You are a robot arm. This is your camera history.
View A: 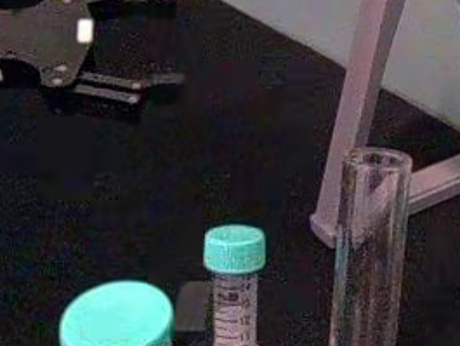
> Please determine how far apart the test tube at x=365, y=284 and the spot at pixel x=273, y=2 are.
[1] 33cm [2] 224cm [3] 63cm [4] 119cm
[3]
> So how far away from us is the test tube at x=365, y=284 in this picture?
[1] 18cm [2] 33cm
[1]
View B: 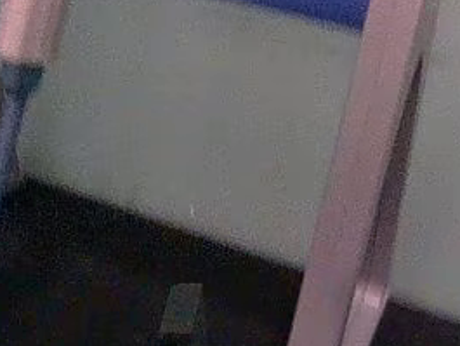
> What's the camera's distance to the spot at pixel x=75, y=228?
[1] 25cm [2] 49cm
[2]
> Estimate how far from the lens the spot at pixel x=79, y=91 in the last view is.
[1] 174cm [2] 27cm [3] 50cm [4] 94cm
[3]
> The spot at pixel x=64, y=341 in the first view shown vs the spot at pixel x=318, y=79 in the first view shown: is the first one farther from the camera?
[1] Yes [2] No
[2]
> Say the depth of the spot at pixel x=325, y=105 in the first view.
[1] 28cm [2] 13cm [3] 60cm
[3]
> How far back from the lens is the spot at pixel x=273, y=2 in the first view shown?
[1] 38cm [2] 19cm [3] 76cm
[3]
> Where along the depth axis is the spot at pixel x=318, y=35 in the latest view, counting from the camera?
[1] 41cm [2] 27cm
[1]
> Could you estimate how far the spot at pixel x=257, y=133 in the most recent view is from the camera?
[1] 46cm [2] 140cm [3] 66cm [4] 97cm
[1]
